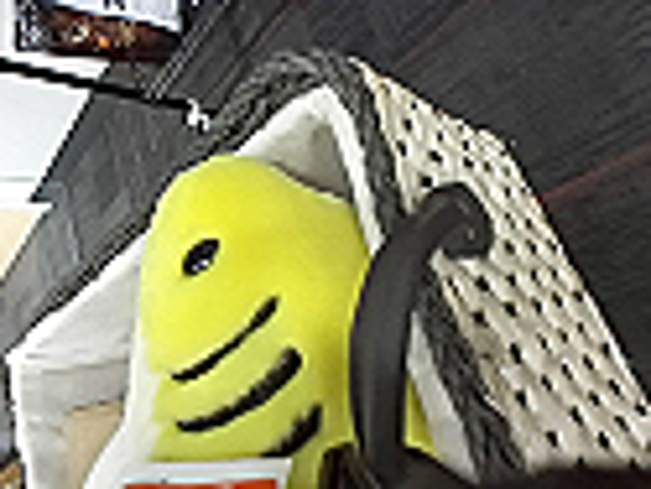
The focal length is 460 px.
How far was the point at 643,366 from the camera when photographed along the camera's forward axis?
588 millimetres

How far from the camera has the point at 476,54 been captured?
713 millimetres

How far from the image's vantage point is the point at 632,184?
0.597 m

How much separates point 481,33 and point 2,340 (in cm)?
297.6

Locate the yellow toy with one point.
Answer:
(242, 325)

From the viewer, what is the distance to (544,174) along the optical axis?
661mm

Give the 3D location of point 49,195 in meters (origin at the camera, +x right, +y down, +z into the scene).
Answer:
(-1.218, -0.219, 1.914)

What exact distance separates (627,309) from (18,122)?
1.782 meters

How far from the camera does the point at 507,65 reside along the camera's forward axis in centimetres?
68.6

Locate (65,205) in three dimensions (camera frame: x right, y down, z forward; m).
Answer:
(-1.122, -0.169, 1.875)

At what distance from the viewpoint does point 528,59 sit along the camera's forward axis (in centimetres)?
66.8

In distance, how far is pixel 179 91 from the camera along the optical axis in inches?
50.86

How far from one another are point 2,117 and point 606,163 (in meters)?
1.712

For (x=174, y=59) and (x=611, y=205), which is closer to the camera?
(x=611, y=205)

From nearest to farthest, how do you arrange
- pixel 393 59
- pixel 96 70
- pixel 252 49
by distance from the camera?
1. pixel 393 59
2. pixel 252 49
3. pixel 96 70

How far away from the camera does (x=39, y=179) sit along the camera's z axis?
1805 millimetres

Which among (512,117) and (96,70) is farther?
(96,70)

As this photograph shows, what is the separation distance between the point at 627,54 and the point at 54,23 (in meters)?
0.884
